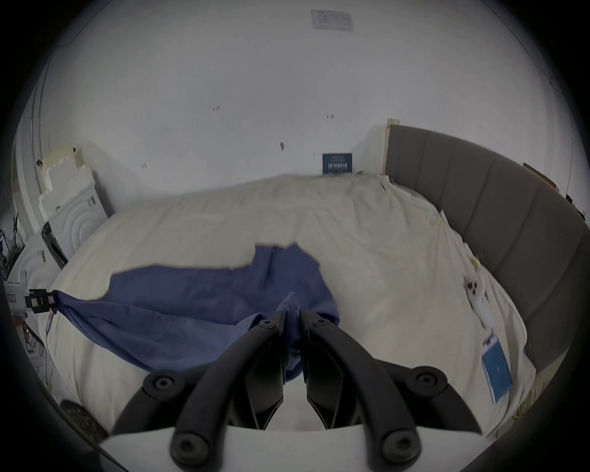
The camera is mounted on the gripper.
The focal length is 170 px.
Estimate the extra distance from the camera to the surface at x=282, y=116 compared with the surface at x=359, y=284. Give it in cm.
That's about 45.2 centimetres.
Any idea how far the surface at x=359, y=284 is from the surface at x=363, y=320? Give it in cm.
It comes to 7.9 centimetres.
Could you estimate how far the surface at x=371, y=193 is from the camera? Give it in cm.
65.2 centimetres.
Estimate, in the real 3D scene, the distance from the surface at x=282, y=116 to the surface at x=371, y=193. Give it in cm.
The distance is about 61.0 centimetres.
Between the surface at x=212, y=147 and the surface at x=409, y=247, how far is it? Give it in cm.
105.2 centimetres
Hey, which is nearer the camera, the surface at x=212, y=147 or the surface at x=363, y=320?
That would be the surface at x=363, y=320.
